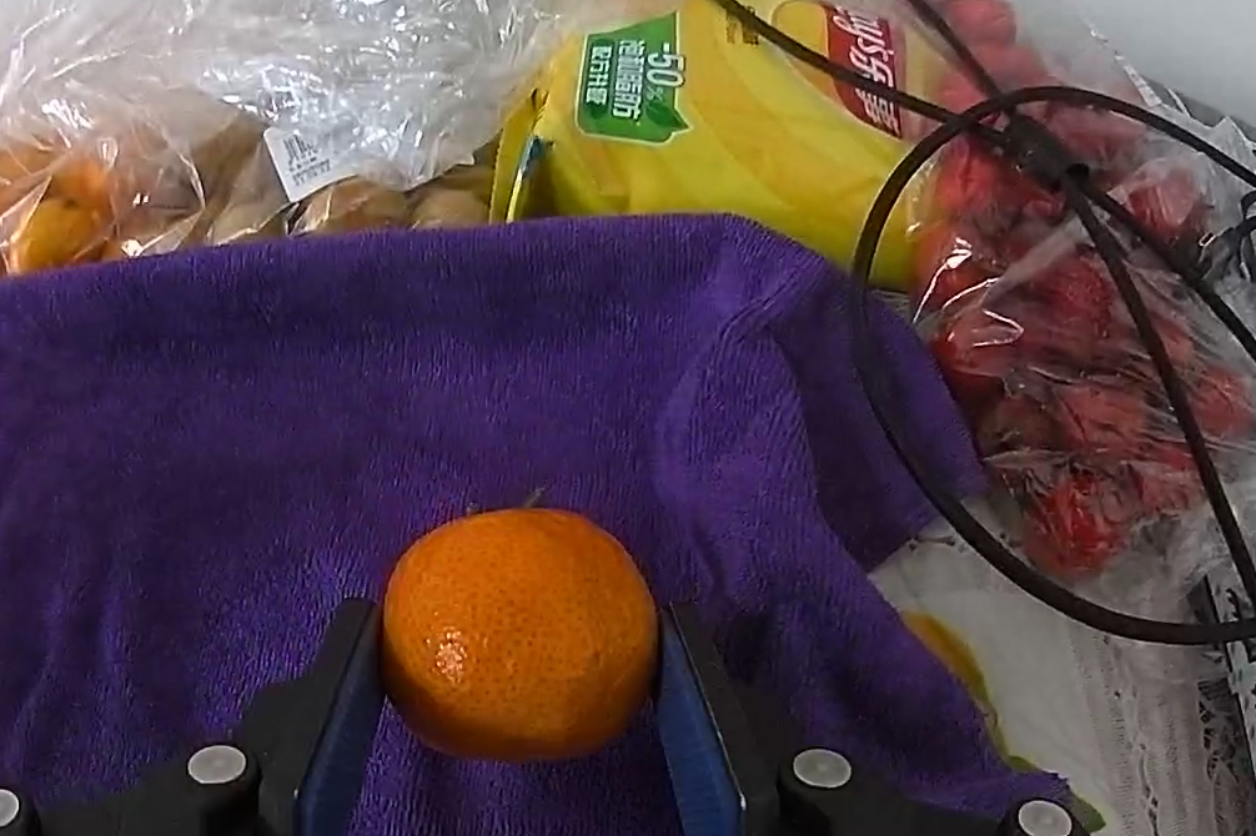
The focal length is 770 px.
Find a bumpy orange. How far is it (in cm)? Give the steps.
Pixel: (521, 622)
Edges: (383, 634), (656, 634)
Span in pixels = 656 - 383 = 273 px
Actual span: about 3.9 cm
Depth = focal length * actual span / span in pixels = 770 * 3.9 / 273 = 11.0 cm
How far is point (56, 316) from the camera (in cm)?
20.8
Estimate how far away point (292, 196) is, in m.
0.20
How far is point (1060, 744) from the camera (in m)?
0.12
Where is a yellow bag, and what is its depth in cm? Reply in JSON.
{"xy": [667, 109], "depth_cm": 18.2}
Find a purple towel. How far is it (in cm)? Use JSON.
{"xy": [126, 481], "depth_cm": 19.1}
